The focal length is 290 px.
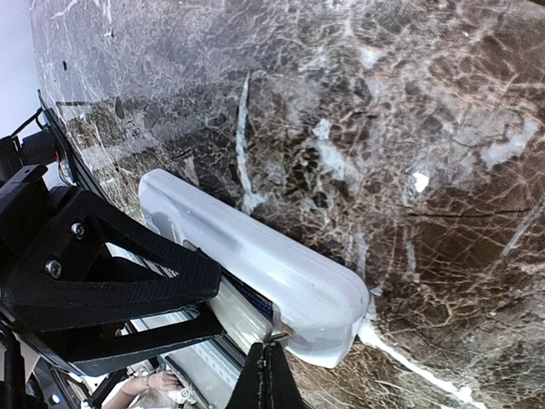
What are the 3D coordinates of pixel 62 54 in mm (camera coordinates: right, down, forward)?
(-221, -165, 236)

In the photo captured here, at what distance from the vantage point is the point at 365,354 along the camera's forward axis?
0.107 meters

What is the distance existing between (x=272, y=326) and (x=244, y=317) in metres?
0.012

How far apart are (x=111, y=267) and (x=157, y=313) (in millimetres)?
64

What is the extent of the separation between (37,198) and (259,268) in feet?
0.332

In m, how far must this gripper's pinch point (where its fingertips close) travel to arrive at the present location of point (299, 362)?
0.070

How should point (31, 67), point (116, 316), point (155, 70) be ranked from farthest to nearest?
1. point (31, 67)
2. point (155, 70)
3. point (116, 316)

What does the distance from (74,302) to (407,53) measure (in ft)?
0.391

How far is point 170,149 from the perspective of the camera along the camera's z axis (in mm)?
143

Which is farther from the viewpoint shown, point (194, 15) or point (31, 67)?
point (31, 67)

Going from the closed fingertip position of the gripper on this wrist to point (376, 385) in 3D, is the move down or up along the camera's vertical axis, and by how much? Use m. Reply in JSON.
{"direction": "down", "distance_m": 0.031}

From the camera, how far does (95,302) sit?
83 mm

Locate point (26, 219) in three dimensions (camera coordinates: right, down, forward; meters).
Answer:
(-0.099, 0.006, 0.093)

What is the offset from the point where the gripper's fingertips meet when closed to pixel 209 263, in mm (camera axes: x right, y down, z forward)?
(-21, -30, 13)

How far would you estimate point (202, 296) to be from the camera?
9.7 cm

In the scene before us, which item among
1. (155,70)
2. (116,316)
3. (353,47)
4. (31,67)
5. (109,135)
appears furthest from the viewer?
(31,67)

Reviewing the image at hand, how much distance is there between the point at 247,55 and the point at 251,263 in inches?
2.77

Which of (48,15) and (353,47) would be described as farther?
(48,15)

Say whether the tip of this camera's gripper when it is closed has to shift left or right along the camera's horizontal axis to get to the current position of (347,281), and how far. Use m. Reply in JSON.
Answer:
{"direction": "right", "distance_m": 0.026}

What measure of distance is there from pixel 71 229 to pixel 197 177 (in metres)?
0.063

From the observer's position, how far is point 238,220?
11.4 centimetres

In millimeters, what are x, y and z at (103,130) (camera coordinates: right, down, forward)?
(-135, -62, 214)

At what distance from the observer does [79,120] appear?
0.869 ft

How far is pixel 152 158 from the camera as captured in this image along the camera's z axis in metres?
0.164

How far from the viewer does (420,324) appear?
8.1 centimetres

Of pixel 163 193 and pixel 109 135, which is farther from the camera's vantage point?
pixel 109 135

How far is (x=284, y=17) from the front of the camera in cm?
6.9
